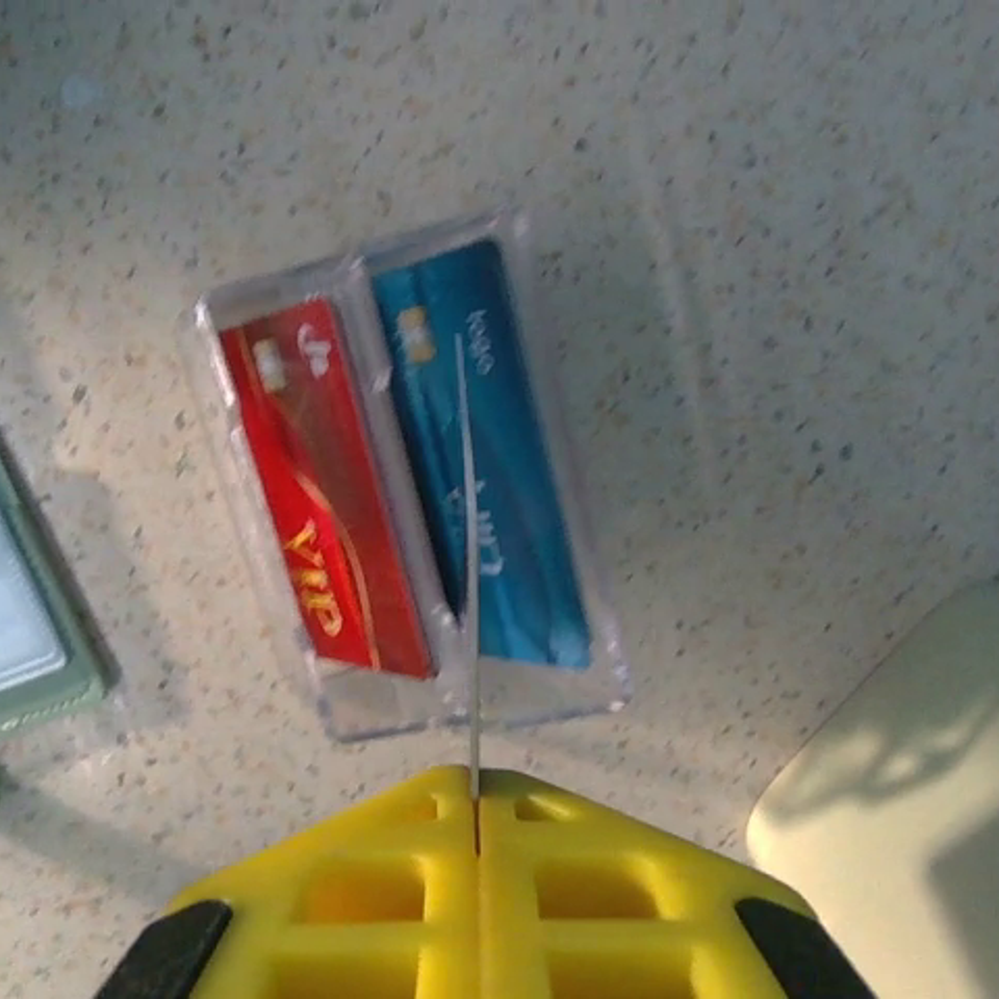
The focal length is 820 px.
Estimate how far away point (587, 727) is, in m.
0.238
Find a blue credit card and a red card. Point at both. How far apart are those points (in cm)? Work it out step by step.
Blue credit card: at (444, 306), depth ≈ 16.4 cm
Red card: at (304, 427), depth ≈ 17.9 cm
Difference in the image plane ≈ 3.9 cm
Depth difference = 17.9 - 16.4 = 1.5 cm
Straight-line distance = √(difference in the image plane² + depth difference²) = √(3.9² + 1.5²) = 4.2 cm
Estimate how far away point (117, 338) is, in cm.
20.8
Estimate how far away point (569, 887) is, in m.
0.071
